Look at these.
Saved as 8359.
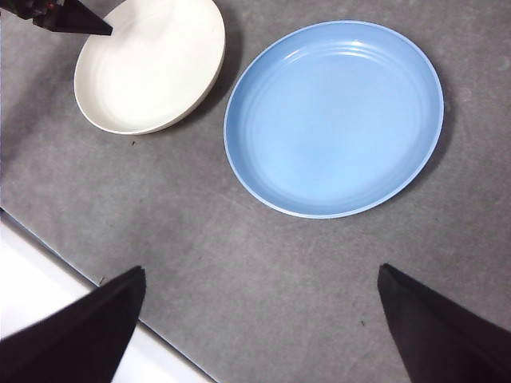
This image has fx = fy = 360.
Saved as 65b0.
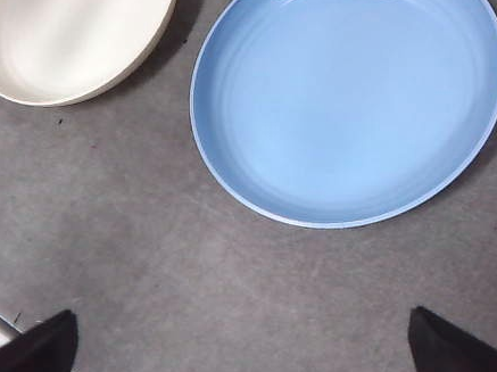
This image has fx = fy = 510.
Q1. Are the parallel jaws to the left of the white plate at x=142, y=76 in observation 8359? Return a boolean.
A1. False

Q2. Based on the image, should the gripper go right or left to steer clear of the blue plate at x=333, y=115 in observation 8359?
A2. Left

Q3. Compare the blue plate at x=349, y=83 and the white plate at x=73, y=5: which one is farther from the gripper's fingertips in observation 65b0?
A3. The white plate

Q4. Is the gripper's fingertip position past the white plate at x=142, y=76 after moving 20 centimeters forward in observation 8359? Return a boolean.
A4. False

